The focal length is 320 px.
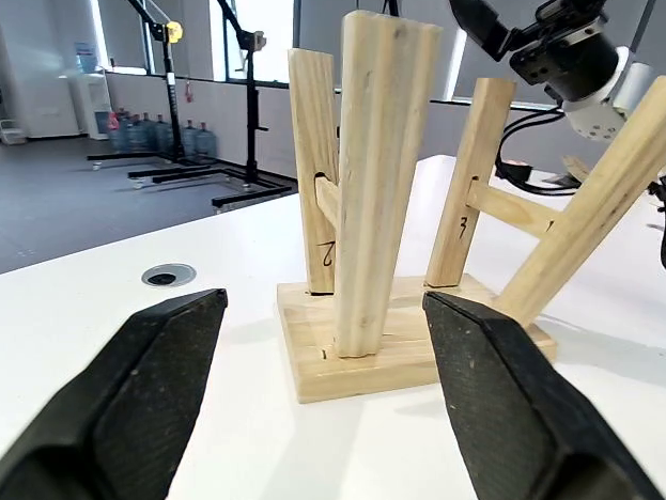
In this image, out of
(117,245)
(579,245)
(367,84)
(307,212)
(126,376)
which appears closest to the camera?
(126,376)

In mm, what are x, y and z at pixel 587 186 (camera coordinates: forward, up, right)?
(208, 40, 160)

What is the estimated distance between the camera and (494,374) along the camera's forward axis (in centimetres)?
6.2

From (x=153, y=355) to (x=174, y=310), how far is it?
0.01 meters

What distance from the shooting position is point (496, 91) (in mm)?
283

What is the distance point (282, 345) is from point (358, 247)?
13.6cm

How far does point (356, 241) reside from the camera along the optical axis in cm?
20.3

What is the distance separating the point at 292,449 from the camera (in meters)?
0.20

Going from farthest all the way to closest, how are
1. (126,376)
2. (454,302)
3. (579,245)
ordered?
(579,245) → (454,302) → (126,376)

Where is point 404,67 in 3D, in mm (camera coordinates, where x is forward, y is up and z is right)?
(160, 86, 34)

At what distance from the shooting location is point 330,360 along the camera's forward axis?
0.778 feet

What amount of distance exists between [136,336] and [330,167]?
0.771 feet

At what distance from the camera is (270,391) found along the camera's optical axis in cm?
23.9

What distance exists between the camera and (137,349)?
6.0 centimetres

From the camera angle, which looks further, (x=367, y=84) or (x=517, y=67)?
(x=517, y=67)

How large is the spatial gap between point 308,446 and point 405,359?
0.09m

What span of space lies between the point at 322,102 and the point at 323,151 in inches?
1.41

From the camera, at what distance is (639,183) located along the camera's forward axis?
0.635 feet

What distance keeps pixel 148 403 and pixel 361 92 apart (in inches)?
6.08

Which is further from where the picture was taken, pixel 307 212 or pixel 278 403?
pixel 307 212

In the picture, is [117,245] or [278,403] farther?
[117,245]

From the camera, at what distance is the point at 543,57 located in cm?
29.3

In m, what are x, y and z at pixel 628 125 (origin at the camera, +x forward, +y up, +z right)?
(0.192, 0.072, 0.171)
